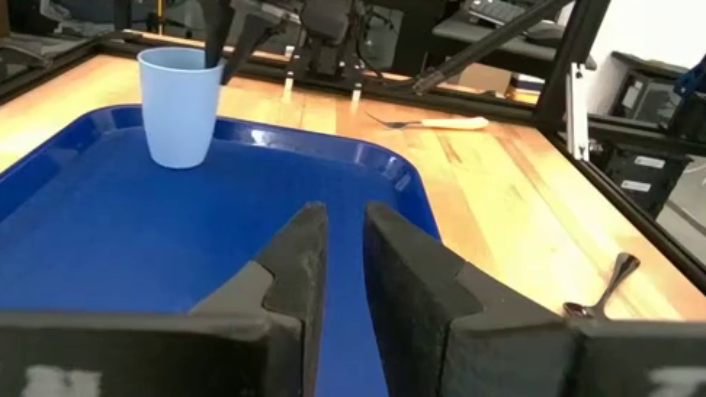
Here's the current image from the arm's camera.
Which side of the photo is the cup not on, left or right?
Right
Suppose the picture is shown in a mirror. Does the cup then appear on the right?
Yes
